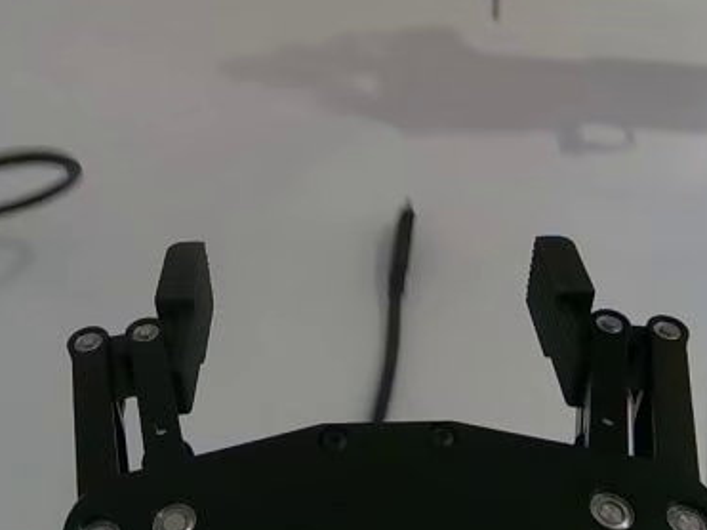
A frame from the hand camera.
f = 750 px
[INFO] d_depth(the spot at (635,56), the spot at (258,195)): 78mm
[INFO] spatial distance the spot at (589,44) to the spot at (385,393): 253mm
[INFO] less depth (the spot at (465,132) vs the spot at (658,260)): The spot at (658,260)
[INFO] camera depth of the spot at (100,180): 324mm
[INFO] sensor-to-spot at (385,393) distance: 258mm
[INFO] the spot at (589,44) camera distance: 407mm
